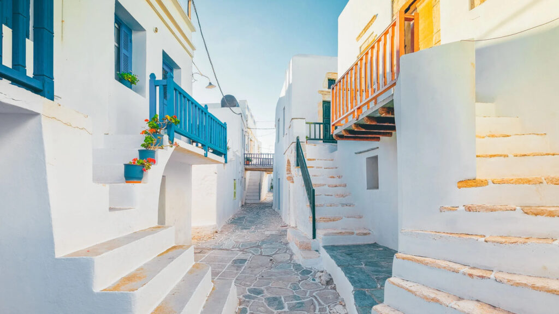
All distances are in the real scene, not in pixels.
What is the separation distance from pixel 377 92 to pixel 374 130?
1.08 m

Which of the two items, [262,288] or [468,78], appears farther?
[262,288]

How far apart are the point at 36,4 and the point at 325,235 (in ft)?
18.7

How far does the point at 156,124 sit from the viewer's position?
3480 mm

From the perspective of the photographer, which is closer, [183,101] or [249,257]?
[183,101]

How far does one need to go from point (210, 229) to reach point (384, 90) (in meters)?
7.67

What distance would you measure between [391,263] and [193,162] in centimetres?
473

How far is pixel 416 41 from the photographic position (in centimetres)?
398

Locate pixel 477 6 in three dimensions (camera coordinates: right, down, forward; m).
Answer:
(3.01, -2.28, 4.24)

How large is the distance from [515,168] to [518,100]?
1.26 metres

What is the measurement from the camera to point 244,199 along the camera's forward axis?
21.9 metres

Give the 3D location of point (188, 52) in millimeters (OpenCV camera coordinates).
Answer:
(-2472, -2858, 7602)

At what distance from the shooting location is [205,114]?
5.63m

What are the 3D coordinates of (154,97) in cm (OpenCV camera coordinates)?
(-189, -91, 424)

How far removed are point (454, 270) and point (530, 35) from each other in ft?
10.7

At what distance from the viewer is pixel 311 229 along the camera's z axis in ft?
21.7

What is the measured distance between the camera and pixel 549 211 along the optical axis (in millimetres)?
2191

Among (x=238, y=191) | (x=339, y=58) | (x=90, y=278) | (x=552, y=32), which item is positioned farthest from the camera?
(x=238, y=191)

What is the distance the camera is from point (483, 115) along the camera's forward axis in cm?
397

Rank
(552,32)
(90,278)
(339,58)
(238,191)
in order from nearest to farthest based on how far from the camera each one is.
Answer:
(90,278) < (552,32) < (339,58) < (238,191)

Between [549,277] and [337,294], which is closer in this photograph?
[549,277]

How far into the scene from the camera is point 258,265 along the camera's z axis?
620 cm

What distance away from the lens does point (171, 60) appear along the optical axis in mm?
6598
